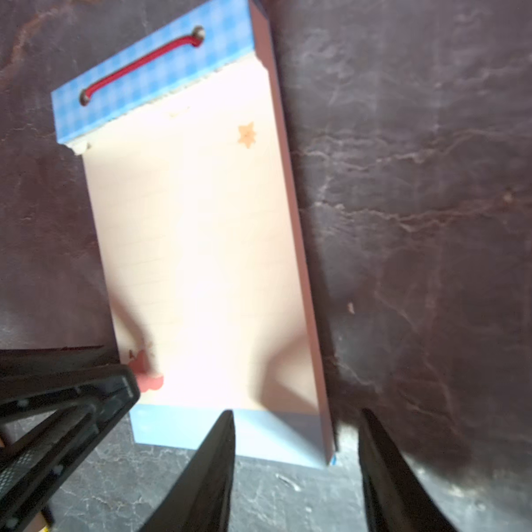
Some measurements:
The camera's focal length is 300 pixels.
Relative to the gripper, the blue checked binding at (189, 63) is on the left.
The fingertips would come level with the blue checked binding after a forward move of 4.8 cm.
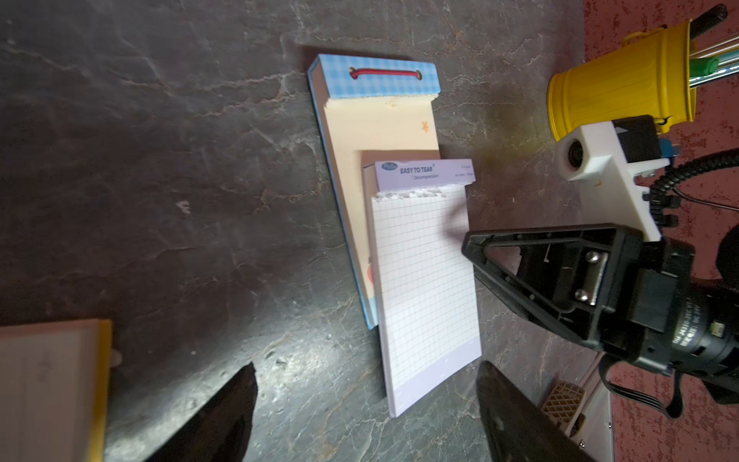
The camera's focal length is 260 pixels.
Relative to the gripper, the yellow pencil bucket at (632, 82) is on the right.
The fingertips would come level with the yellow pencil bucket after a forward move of 24.6 cm.
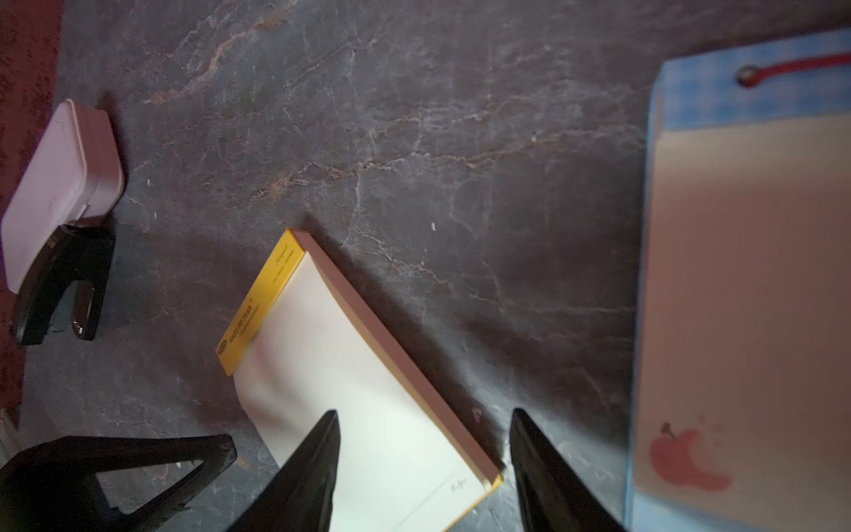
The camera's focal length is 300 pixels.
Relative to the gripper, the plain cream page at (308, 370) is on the left.
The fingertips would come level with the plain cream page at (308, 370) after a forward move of 4.6 cm.
